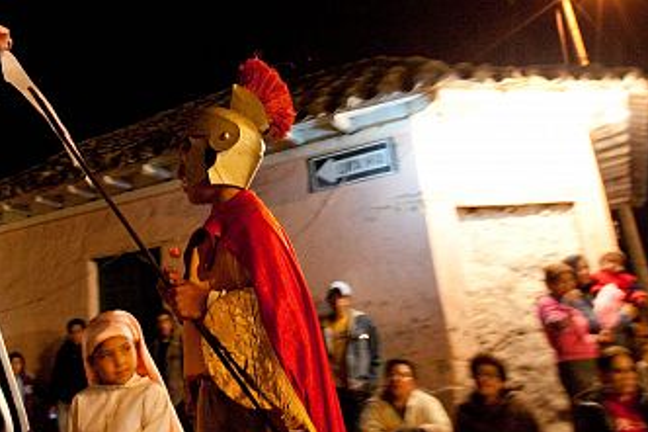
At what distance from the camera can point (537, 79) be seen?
8.25 m

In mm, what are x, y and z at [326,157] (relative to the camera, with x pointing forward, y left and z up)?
(8792, -2, 721)

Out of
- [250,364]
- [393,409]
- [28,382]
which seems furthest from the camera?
[28,382]

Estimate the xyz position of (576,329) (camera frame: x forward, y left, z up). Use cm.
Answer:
(752, -228, -100)

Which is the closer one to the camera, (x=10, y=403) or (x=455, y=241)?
(x=10, y=403)

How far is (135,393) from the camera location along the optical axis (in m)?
3.72

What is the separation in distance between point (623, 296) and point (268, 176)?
13.2 feet

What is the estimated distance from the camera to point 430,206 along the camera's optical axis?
320 inches

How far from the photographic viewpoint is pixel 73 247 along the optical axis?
1093 centimetres

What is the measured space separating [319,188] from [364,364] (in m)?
2.32

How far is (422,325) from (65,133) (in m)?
5.67

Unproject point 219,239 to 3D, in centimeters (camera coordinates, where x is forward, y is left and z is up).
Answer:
(287, 42, -9)

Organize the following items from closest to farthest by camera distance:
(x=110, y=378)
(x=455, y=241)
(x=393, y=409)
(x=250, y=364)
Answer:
(x=250, y=364) < (x=110, y=378) < (x=393, y=409) < (x=455, y=241)

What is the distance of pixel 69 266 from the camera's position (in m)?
10.9

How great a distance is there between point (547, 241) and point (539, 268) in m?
0.35

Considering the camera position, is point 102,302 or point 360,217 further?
point 102,302

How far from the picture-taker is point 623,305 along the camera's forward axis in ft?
25.8

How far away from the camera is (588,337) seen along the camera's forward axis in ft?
24.8

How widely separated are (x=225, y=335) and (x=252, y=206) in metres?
0.53

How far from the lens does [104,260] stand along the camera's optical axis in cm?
1074

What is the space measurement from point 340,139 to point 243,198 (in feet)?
19.3

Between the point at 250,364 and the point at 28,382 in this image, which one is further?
the point at 28,382

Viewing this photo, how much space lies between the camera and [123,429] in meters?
3.56
